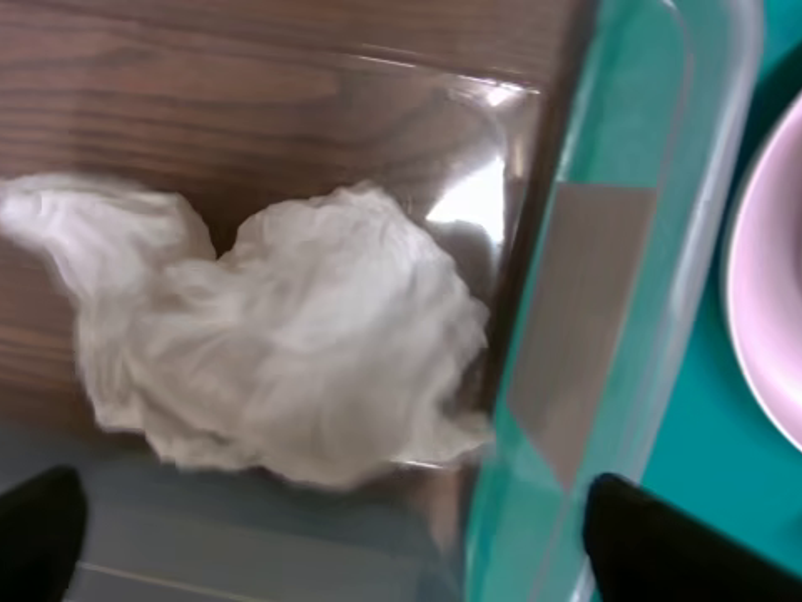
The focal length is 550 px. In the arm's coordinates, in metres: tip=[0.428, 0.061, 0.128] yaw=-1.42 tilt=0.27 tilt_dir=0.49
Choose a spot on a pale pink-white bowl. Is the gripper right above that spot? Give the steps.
Pale pink-white bowl: pixel (797, 261)
Spot straight below the gripper: (365, 319)
Offset right in the picture: about 0.157 m
Offset up in the picture: about 0.029 m
Picture right, in the arm's axes = (cos(yaw), sin(yaw)) = (cos(-1.42), sin(-1.42)) = (0.150, -0.989)
Picture up, in the arm's axes = (-sin(yaw), cos(yaw)) = (0.989, 0.150)
Move = offset right * picture right + offset up * picture up = 0.157 * (0.150, -0.989) + 0.029 * (0.989, 0.150) = (0.052, -0.151) m
Goal = tip + move = (0.428, 0.061) + (0.052, -0.151) = (0.480, -0.090) m
Distance to move = sqrt(0.052^2 + (-0.151)^2) = 0.160 m
Lined up (within 0.02 m)? 0.160 >= 0.02, so no
